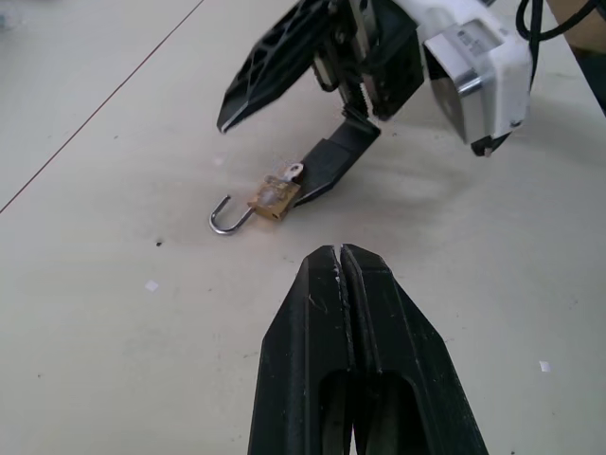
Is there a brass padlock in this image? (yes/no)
yes

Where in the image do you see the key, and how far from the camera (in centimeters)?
(293, 171), 21.9 cm

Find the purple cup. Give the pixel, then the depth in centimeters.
I can't find the purple cup in this picture.

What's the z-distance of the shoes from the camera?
No shoes in view, so I can't say.

